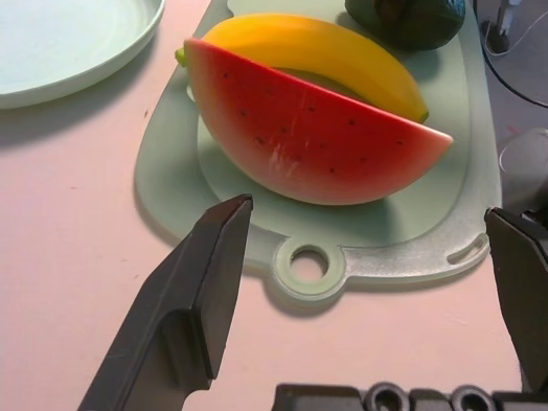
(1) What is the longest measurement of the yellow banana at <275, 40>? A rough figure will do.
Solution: Approx. 5 inches
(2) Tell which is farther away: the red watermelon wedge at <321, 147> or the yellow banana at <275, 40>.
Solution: The yellow banana
